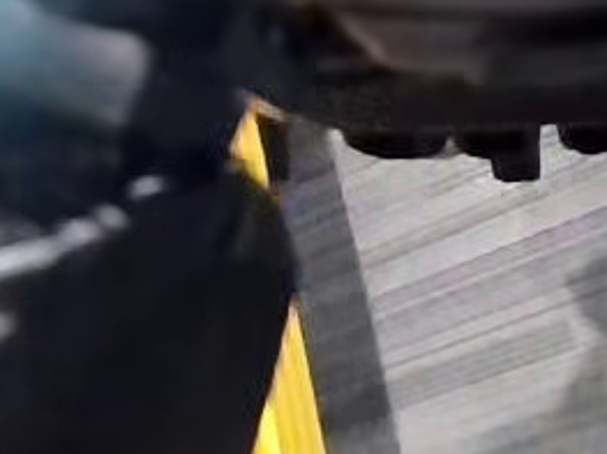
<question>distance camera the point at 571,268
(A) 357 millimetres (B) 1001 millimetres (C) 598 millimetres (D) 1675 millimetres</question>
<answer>C</answer>
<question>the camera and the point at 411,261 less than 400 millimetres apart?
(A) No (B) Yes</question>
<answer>A</answer>
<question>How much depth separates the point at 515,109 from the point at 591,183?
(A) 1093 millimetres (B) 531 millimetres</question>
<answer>B</answer>
